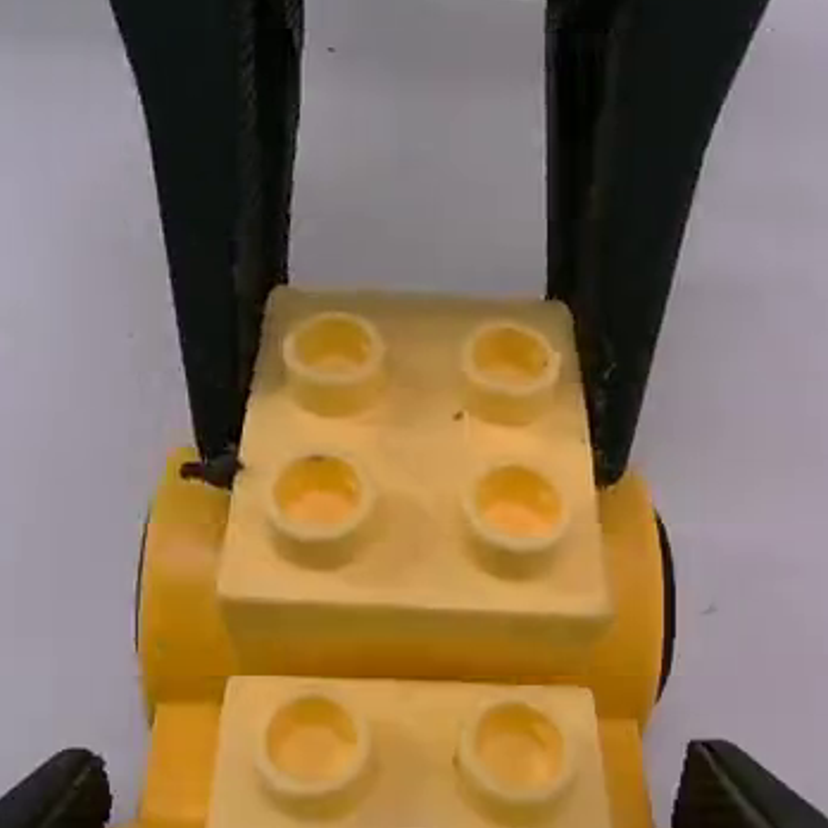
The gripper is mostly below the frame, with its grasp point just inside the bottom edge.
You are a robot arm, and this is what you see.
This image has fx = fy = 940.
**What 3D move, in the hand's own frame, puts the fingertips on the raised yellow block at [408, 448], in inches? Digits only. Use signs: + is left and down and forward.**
[0.0, -1.5, 0.2]

